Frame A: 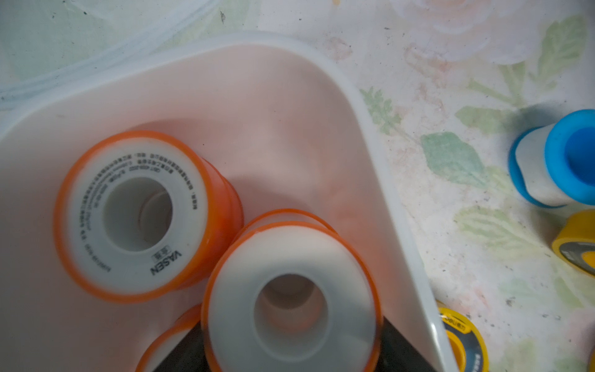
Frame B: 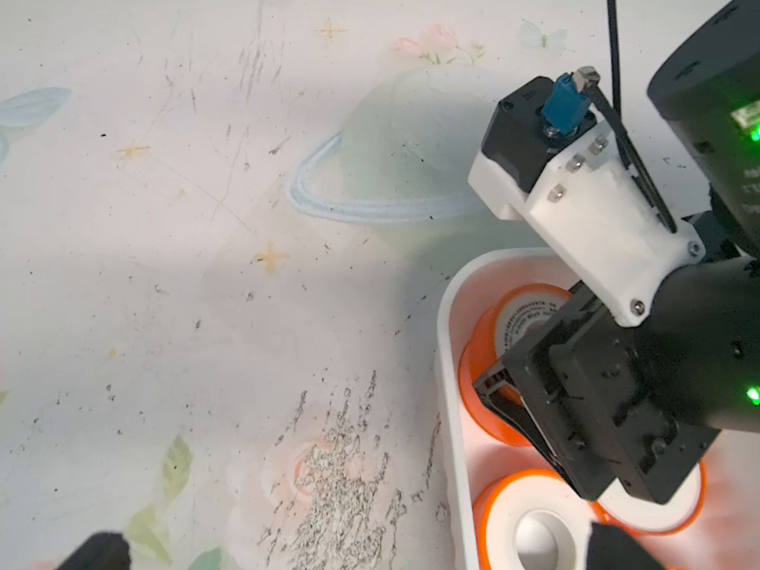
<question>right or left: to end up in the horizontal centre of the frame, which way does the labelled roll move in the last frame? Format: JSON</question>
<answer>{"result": "left"}</answer>
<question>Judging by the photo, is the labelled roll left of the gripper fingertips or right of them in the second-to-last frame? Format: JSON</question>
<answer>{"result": "left"}</answer>
